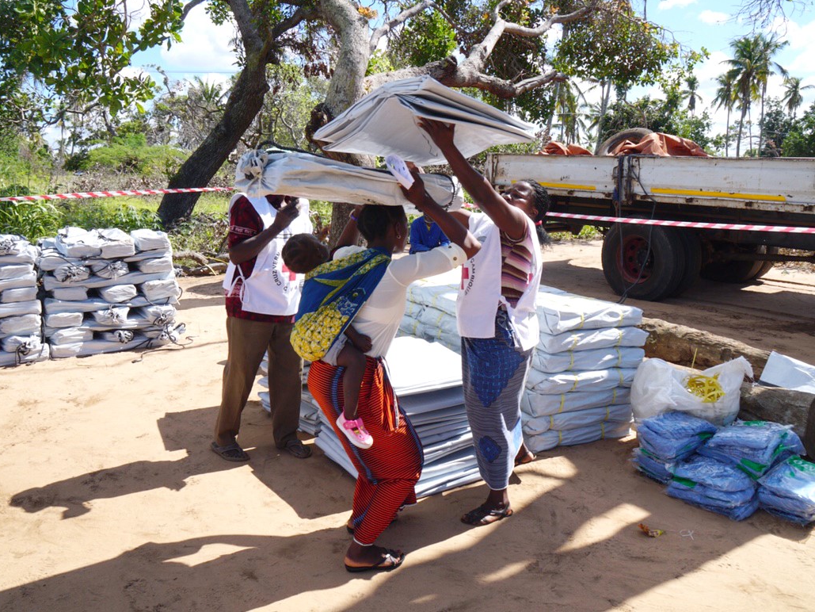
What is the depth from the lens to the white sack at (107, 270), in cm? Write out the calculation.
Edges: (91, 269), (129, 269)
True size across the line of sight ≈ 33.9 cm
Apparent size = 129 - 91 = 38 px
Focal length ≈ 650 px
Depth = focal length × true size / apparent size = 650 × 33.9 / 38 = 579.9 cm
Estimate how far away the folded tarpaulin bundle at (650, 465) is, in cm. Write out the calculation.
Edges: (631, 456), (672, 476)
True size across the line of sight ≈ 25.3 cm
Apparent size = √((672 - 631)² + (476 - 456)²) = 46 px
Depth = focal length × true size / apparent size = 650 × 25.3 / 46 = 357.5 cm
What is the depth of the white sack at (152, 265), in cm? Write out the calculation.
Edges: (135, 266), (172, 263)
True size across the line of sight ≈ 35.0 cm
Apparent size = √((172 - 135)² + (266 - 263)²) = 37 px
Depth = focal length × true size / apparent size = 650 × 35.0 / 37 = 614.9 cm
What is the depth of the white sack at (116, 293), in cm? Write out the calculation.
Edges: (99, 295), (137, 292)
True size across the line of sight ≈ 34.0 cm
Apparent size = √((137 - 99)² + (295 - 292)²) = 38 px
Depth = focal length × true size / apparent size = 650 × 34.0 / 38 = 581.6 cm
